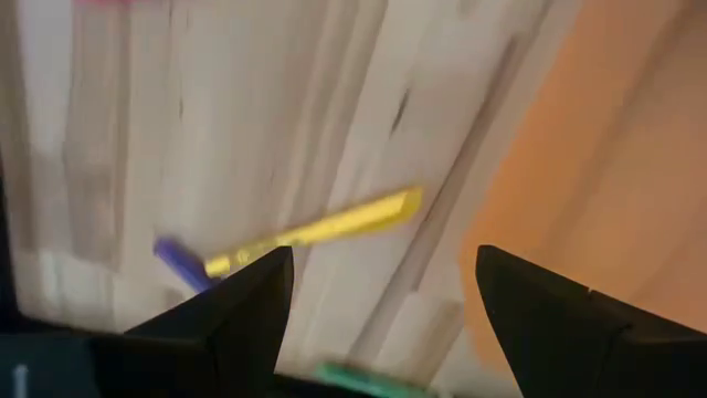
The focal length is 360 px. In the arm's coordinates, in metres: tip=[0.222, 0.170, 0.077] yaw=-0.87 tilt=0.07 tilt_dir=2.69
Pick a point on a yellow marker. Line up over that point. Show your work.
Yellow marker: at (320, 231)
Where the gripper would land: (387, 174)
Gap right in the image ≈ -0.038 m
Gap up in the image ≈ -0.032 m
Image right, in the arm's axes = (cos(yaw), sin(yaw)) = (cos(-0.87), sin(-0.87)) = (0.645, -0.764)
Image up, in the arm's axes = (-sin(yaw), cos(yaw)) = (0.764, 0.645)
Move = gap right × image right + gap up × image up = -0.038 × (0.645, -0.764) + (-0.032) × (0.764, 0.645) = (-0.049, 0.008) m
Target = tip + move = (0.222, 0.170) + (-0.049, 0.008) = (0.173, 0.178) m
Distance to move = √((-0.049)² + 0.008²) = 0.050 m
Lined up to begin with (within 0.02 m)? 0.050 ≥ 0.02, so no
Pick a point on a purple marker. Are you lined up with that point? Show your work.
Purple marker: at (176, 256)
Where the gripper would land: (387, 174)
Gap right in the image ≈ -0.126 m
Gap up in the image ≈ -0.051 m
Image right, in the arm's axes = (cos(yaw), sin(yaw)) = (cos(-0.87), sin(-0.87)) = (0.645, -0.764)
Image up, in the arm's axes = (-sin(yaw), cos(yaw)) = (0.764, 0.645)
Move = gap right × image right + gap up × image up = -0.126 × (0.645, -0.764) + (-0.051) × (0.764, 0.645) = (-0.120, 0.063) m
Target = tip + move = (0.222, 0.170) + (-0.120, 0.063) = (0.102, 0.233) m
Distance to move = √((-0.120)² + 0.063²) = 0.136 m
Lined up (within 0.02 m)? 0.136 ≥ 0.02, so no
